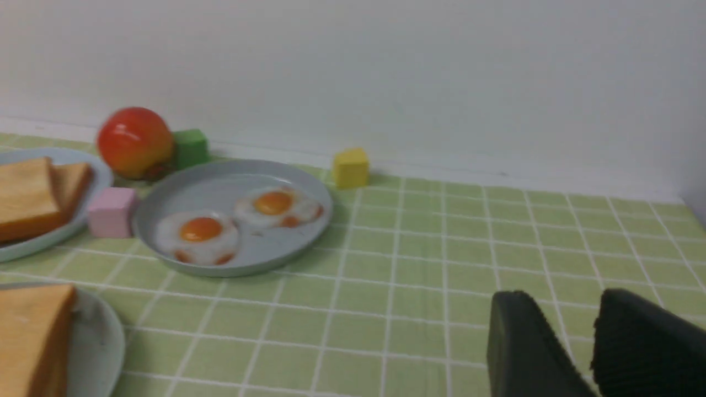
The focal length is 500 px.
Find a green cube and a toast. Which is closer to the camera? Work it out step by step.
Green cube: at (192, 144), depth ~ 56.6 cm
Toast: at (35, 307), depth ~ 33.9 cm
Compare the depths: 33.9 < 56.6
Closer to the camera: toast
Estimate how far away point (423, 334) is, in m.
0.40
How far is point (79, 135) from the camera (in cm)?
63.2
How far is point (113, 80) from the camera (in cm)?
61.2
